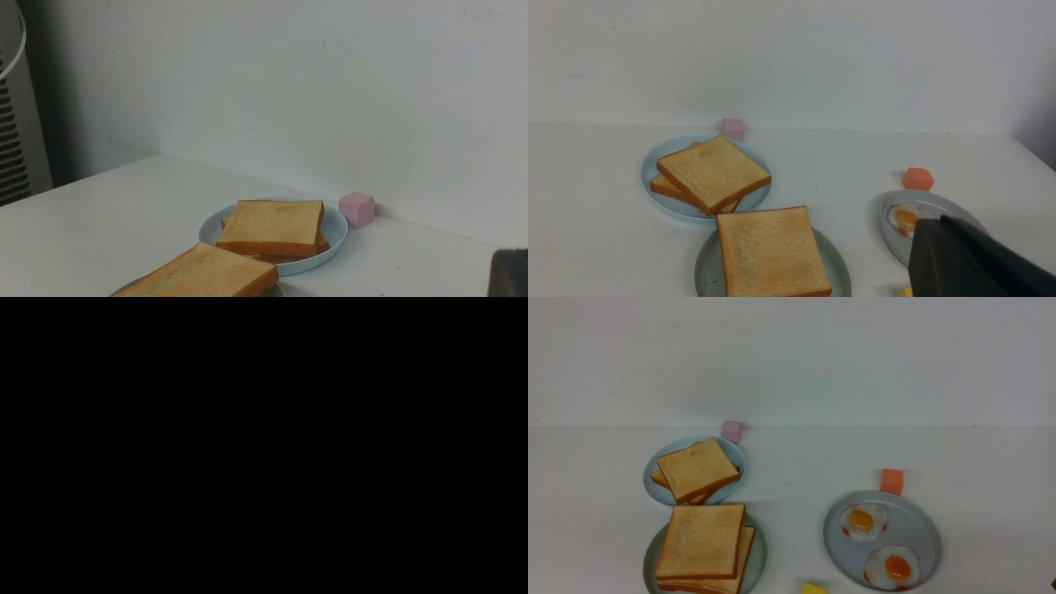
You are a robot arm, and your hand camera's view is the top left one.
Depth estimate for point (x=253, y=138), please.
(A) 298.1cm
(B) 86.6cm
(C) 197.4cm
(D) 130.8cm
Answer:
B
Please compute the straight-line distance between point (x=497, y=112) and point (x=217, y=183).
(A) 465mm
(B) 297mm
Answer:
A
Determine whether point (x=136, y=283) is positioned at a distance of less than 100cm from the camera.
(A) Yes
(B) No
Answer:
A
